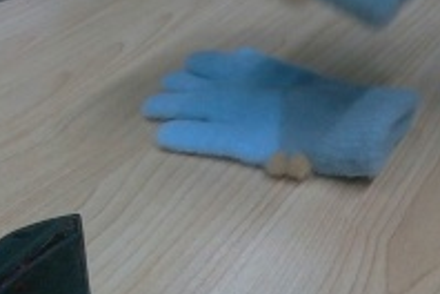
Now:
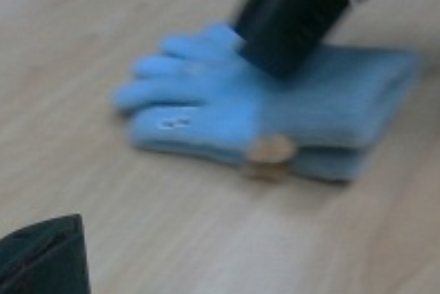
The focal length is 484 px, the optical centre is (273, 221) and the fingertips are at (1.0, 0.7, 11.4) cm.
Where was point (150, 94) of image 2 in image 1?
[174, 109]
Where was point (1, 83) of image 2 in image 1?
[32, 88]
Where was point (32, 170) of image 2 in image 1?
[64, 169]
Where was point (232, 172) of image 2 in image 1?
[256, 172]
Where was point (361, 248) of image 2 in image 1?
[382, 243]
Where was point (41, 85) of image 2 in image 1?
[71, 90]
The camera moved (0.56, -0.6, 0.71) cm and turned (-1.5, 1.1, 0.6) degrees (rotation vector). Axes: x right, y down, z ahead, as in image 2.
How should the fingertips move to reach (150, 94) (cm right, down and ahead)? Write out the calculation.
In image 1: (174, 109)
Lens distortion: too large to triangulate
Depth by eye ≈ 22.7 cm
Right of the camera = (x − centre x) × depth / focal length = (150 − 273) × 22.7 / 484 = -5.8 cm
Down from the camera = (y − centre y) × depth / focal length = (94 − 221) × 22.7 / 484 = -6.0 cm
From the fingertips = (right, down, depth) − fingertips = (-5.8, -6.0, 22.7) − (1.0, 0.7, 11.4) = (-6.8, -6.7, 11.3) cm
Would closing now pinch that exact spot? no
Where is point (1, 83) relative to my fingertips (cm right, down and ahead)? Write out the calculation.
In image 1: (32, 88)
Lens distortion: small, but there's too little parallax to triangulate reliably
Depth by eye ≈ 26.1 cm
Right of the camera = (x − centre x) × depth / focal length = (1 − 273) × 26.1 / 484 = -14.7 cm
Down from the camera = (y − centre y) × depth / focal length = (83 − 221) × 26.1 / 484 = -7.4 cm
From the fingertips = (right, down, depth) − fingertips = (-14.7, -7.4, 26.1) − (1.0, 0.7, 11.4) = (-15.7, -8.1, 14.7) cm
Would closing now pinch that exact spot? no
